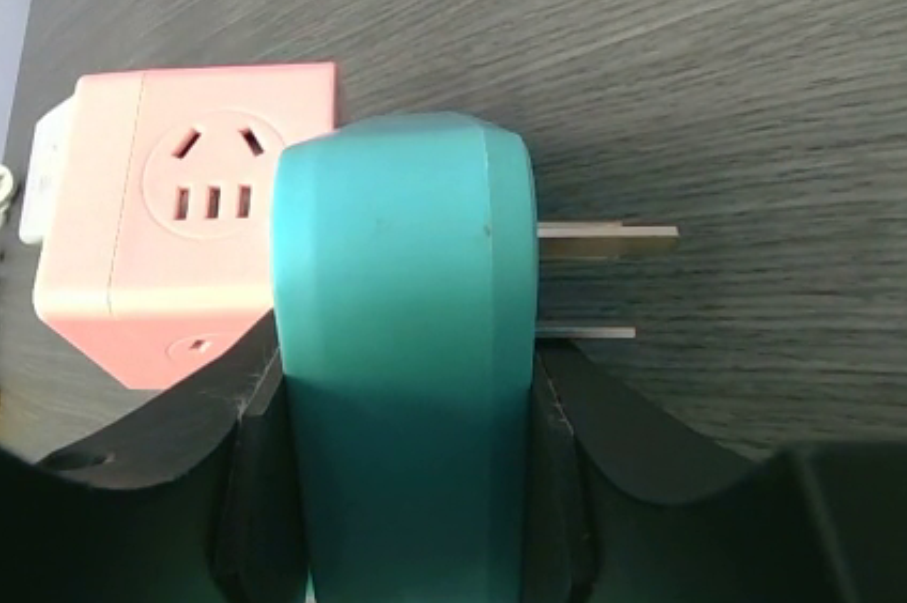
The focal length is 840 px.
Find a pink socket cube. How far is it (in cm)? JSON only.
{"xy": [155, 266], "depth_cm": 15.8}
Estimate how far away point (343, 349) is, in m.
0.097
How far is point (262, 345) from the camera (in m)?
0.116
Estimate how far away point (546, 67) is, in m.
0.212
